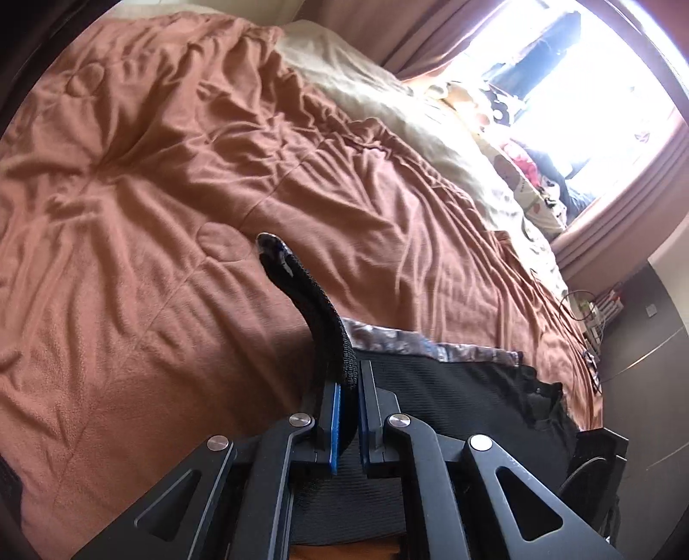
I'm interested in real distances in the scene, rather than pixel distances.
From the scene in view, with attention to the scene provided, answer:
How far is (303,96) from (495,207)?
2.019 ft

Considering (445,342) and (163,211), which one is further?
(445,342)

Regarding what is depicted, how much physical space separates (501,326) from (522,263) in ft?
0.91

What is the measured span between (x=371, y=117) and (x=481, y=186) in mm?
375

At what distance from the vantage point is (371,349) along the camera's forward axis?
0.25 meters

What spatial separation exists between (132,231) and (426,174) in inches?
21.54

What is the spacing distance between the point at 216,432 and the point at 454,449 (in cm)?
15.0

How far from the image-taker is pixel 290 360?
205 millimetres

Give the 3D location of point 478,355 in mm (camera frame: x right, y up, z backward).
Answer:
(180, -75, -320)

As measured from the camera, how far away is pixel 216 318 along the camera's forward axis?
19.0 centimetres

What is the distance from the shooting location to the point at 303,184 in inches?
11.67

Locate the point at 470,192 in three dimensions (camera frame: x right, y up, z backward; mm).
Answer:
(319, 275, -586)

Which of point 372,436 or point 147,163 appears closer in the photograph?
point 372,436

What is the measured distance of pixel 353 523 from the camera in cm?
13.8

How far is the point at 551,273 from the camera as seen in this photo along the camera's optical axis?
2.733ft

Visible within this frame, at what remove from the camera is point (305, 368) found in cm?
20.8

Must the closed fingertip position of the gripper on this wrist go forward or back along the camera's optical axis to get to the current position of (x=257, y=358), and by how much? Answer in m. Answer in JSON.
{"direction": "forward", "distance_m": 0.059}

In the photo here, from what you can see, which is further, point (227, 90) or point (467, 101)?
point (467, 101)

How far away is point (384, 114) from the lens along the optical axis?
505mm

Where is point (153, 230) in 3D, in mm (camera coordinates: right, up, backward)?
(-179, 65, -191)

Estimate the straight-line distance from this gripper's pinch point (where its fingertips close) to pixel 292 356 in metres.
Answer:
0.09

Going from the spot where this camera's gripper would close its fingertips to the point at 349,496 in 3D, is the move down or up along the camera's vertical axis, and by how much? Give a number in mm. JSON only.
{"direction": "down", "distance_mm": 107}

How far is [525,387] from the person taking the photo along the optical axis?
34.4cm

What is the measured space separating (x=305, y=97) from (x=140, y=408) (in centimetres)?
51.8

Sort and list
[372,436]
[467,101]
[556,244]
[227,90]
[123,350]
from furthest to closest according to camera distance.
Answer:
[556,244] > [467,101] > [227,90] > [123,350] > [372,436]

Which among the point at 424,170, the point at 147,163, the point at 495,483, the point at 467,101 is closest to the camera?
the point at 495,483

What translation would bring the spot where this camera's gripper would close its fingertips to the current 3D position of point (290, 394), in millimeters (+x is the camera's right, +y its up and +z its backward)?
(-41, -37, -58)
